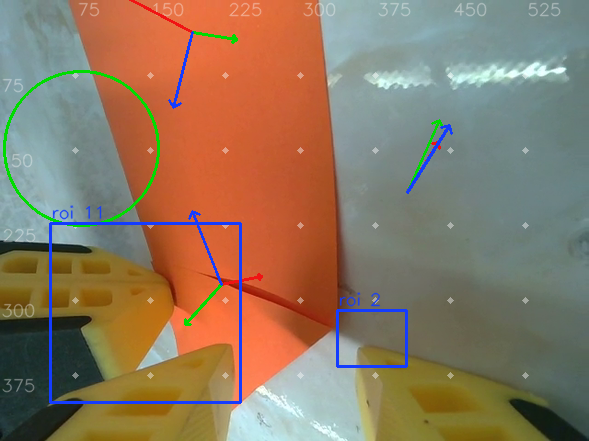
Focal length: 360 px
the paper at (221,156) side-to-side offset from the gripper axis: Left by 21 mm.
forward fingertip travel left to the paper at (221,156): 31 mm.
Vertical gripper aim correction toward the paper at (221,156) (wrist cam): Up.
